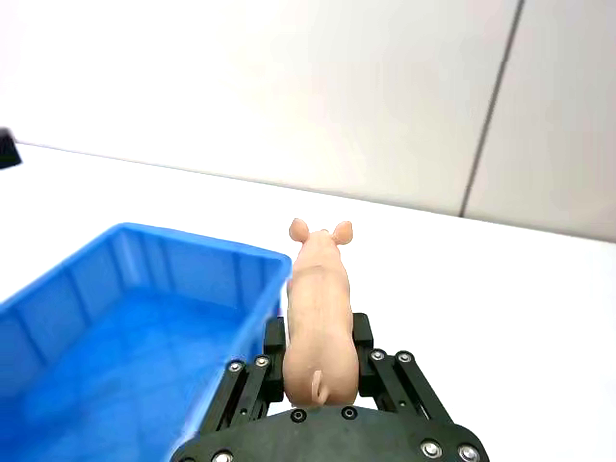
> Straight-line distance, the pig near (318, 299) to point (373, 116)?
40.4cm.
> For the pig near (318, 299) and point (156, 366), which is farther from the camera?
Point (156, 366).
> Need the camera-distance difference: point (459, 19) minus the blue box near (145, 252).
5.6cm.
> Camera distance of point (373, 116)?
50.0cm.
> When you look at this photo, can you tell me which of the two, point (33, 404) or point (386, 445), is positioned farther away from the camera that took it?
Point (33, 404).
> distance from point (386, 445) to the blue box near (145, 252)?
32.0cm.
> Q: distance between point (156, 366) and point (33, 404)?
8.5cm.
